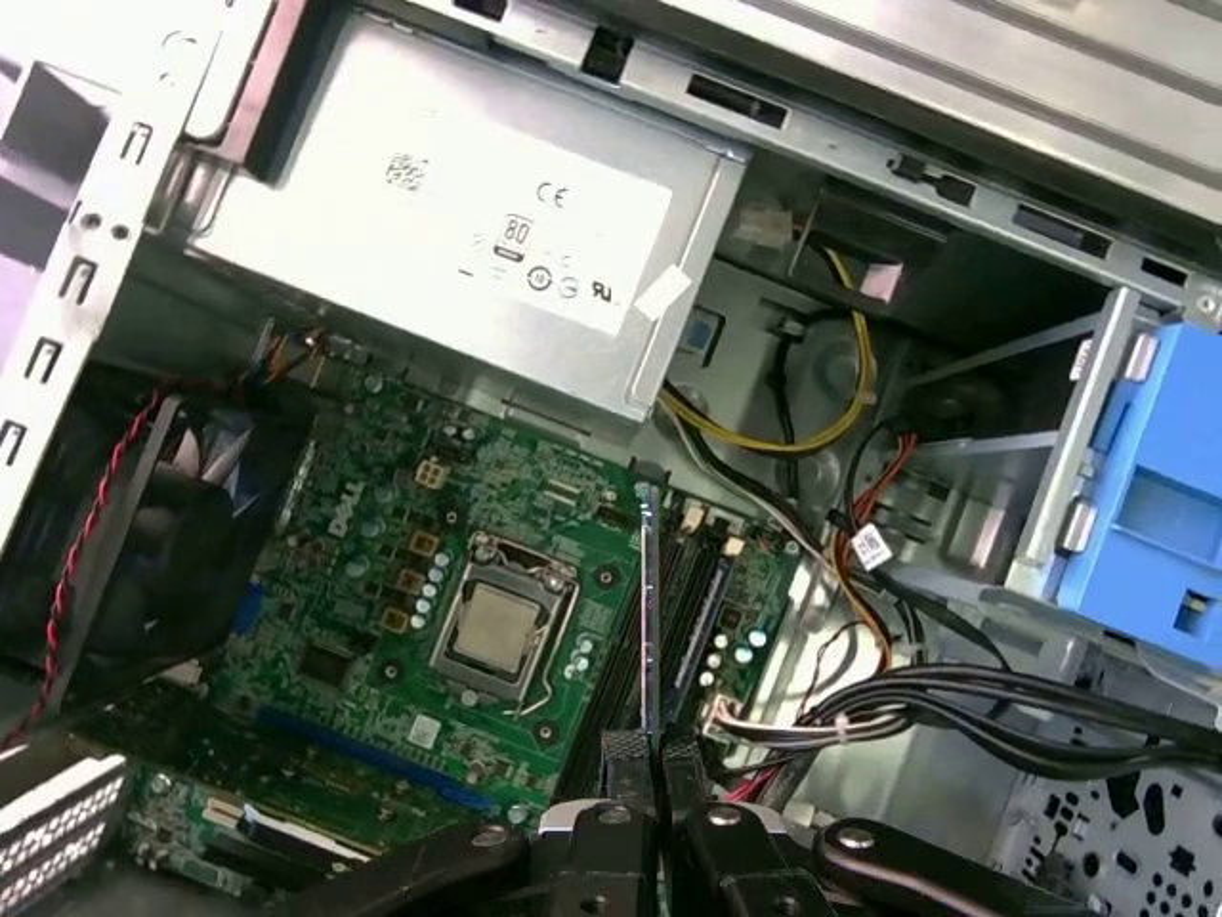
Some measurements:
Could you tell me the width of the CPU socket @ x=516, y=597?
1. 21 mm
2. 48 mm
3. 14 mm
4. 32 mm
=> 2
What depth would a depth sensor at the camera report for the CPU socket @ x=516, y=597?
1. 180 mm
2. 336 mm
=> 2
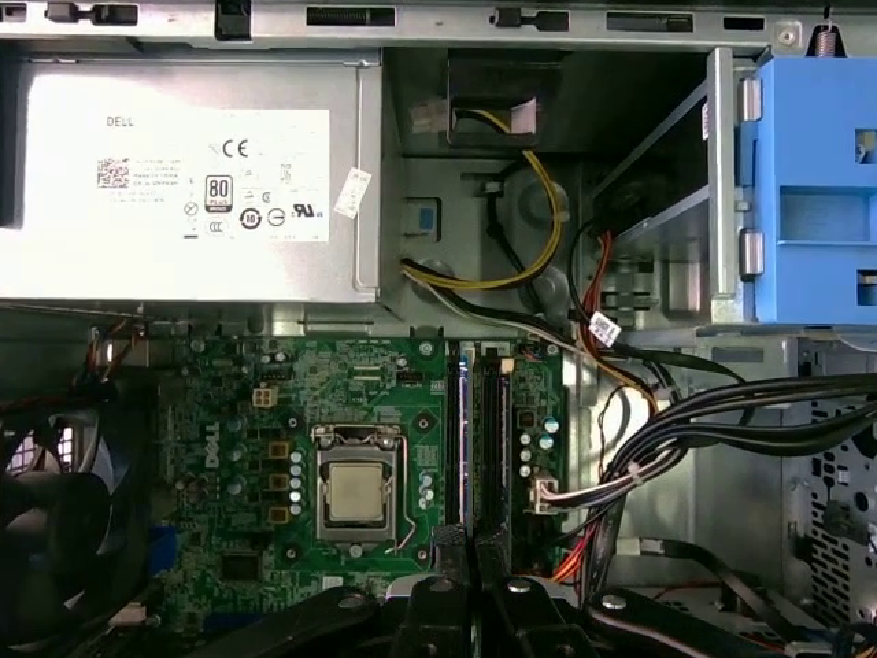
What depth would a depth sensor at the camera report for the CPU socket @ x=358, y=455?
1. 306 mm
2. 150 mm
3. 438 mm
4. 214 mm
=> 1
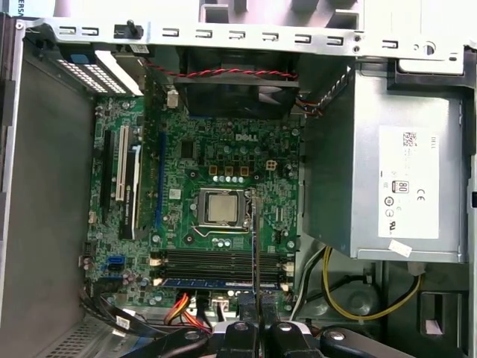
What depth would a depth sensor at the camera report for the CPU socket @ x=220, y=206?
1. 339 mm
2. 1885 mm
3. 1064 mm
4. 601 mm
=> 1
